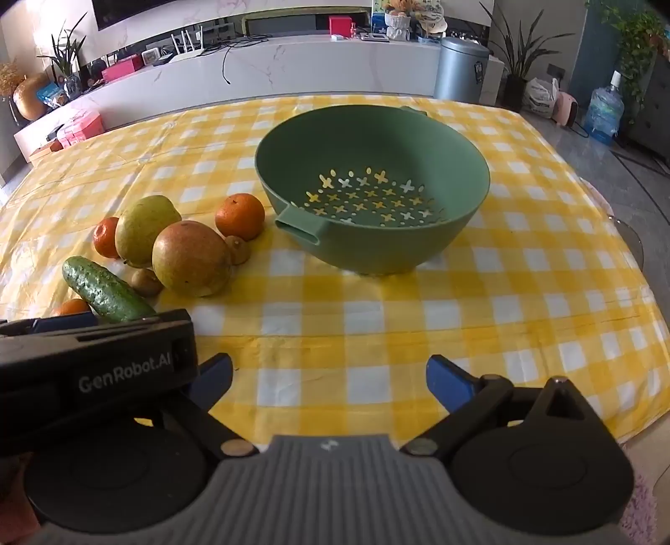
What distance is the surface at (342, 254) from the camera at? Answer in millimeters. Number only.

213

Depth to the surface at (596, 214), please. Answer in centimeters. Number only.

31.4

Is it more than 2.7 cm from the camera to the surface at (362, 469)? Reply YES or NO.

YES.

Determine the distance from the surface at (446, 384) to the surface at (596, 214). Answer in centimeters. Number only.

41.2

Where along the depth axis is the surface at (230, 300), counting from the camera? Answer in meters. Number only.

0.245

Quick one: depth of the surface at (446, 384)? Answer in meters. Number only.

0.107

